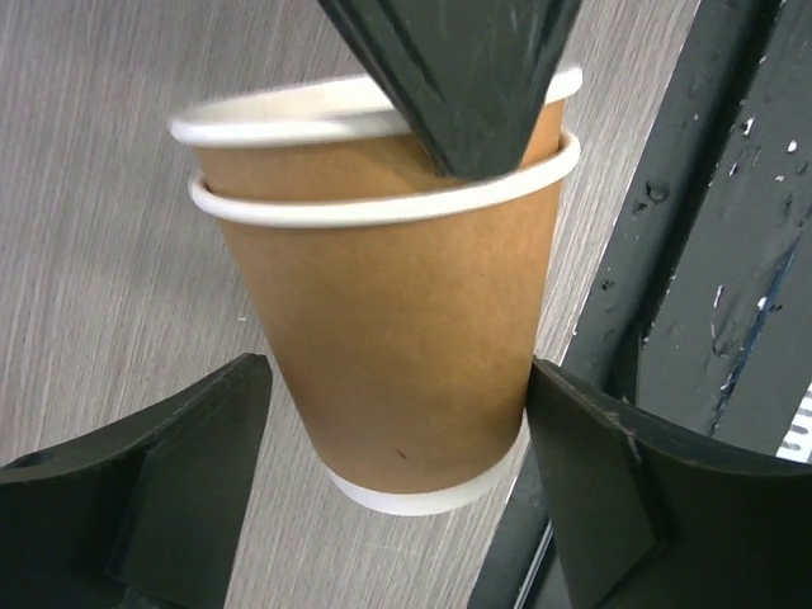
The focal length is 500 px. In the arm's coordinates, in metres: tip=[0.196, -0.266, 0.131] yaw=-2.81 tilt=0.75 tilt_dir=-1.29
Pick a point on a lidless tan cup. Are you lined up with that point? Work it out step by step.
Lidless tan cup: pixel (396, 275)
Where the gripper would land if lowered vertically: (396, 368)
Gap right in the image ≈ -0.002 m
Gap up in the image ≈ 0.031 m
Image right, in the arm's axes = (cos(yaw), sin(yaw)) = (cos(-2.81), sin(-2.81)) = (-0.946, -0.326)
Image up, in the arm's axes = (-sin(yaw), cos(yaw)) = (0.326, -0.946)
Move = gap right · image right + gap up · image up = -0.002 · (-0.946, -0.326) + 0.031 · (0.326, -0.946) = (0.012, -0.029) m
Goal = tip + move = (0.196, -0.266) + (0.012, -0.029) = (0.208, -0.295) m
Length of the move = √(0.012² + (-0.029)²) = 0.031 m
Lined up (within 0.02 m)? 0.031 ≥ 0.02, so no
